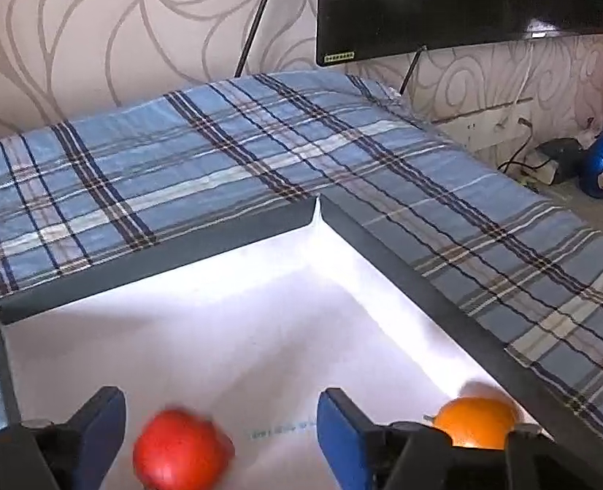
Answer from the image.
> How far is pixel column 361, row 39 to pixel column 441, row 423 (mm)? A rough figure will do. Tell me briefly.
Looks like 522 mm.
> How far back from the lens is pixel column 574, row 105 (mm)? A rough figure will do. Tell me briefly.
Around 1182 mm.
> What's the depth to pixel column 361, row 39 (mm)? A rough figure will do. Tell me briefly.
614 mm, roughly.
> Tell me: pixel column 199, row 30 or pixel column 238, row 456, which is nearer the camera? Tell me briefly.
Pixel column 238, row 456 is nearer.
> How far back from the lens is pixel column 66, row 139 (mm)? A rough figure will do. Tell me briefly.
Looks like 389 mm.
